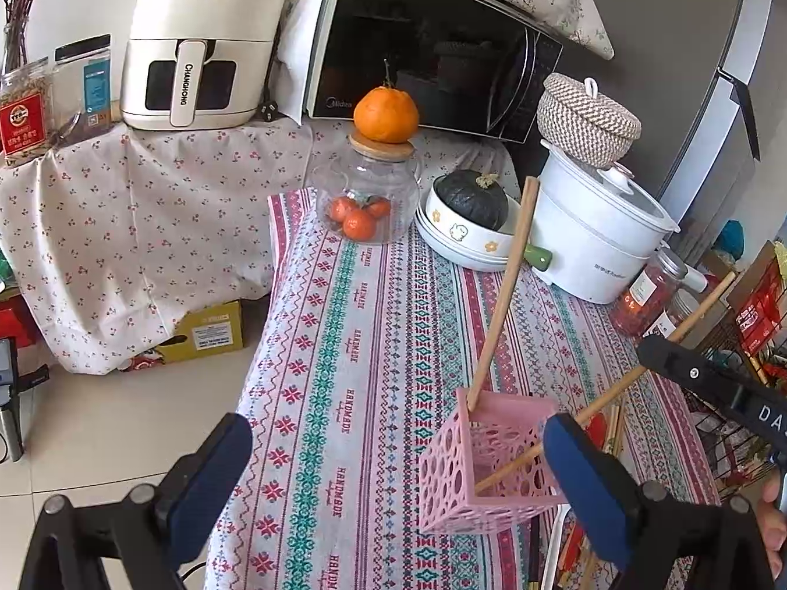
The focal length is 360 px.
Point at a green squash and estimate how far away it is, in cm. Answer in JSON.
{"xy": [471, 193], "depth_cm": 42.1}
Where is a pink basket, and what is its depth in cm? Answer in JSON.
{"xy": [442, 482], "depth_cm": 20.6}
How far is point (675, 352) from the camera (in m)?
0.140
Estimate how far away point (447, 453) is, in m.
0.210
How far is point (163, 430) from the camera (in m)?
0.496
